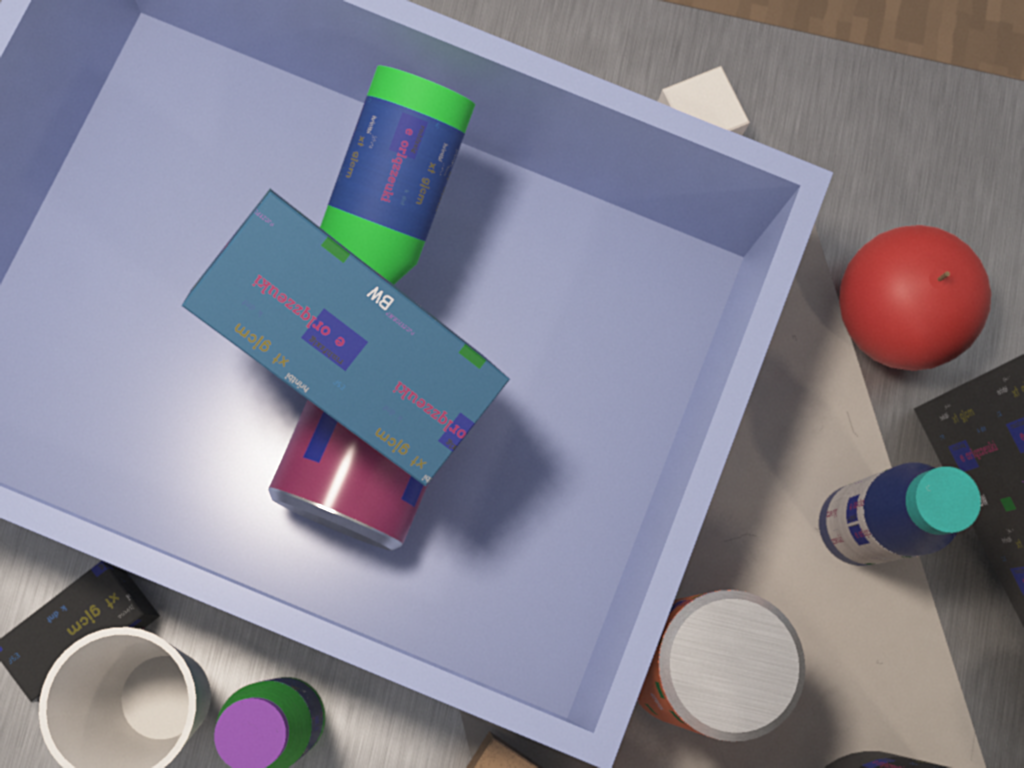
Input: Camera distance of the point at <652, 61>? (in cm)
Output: 75.4
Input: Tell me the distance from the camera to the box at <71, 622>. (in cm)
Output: 63.1
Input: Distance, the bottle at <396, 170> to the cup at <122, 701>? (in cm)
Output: 30.9
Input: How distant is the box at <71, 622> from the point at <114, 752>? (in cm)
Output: 6.8
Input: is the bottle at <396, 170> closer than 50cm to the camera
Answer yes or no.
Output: no
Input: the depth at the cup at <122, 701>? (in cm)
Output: 66.0
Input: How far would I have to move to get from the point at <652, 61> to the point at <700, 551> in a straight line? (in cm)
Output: 28.9
